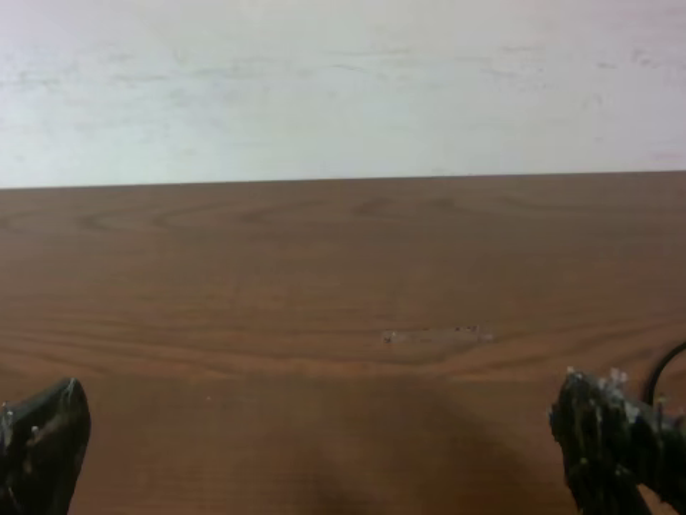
**Question:** Range to the spot at pixel (582, 404)?
**Answer:** Depth: 8.9 centimetres.

**Question:** am i right that the spot at pixel (215, 358) is further from camera than the spot at pixel (33, 427)
True or false?
**Answer:** True

**Question:** Distance, the spot at pixel (560, 268) to the spot at pixel (215, 358)?
**Answer:** It's about 31.3 centimetres.

**Question:** Depth of the spot at pixel (359, 418) from the viewer?
**Answer:** Around 29.5 centimetres.

**Question:** More than 27 centimetres between the camera and the spot at pixel (99, 225)? True or false?
**Answer:** True

**Question:** Taking 100 centimetres as the threshold, is the spot at pixel (560, 268) beyond it from the camera? True or false?
**Answer:** False

